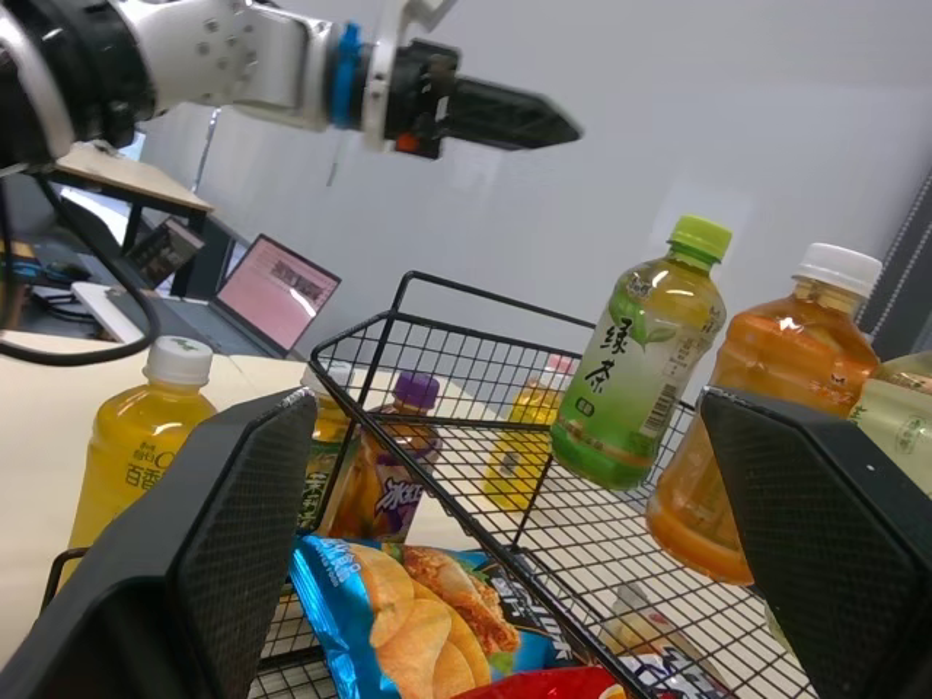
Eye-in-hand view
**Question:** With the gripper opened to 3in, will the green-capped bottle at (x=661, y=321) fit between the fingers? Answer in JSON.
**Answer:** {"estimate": true}

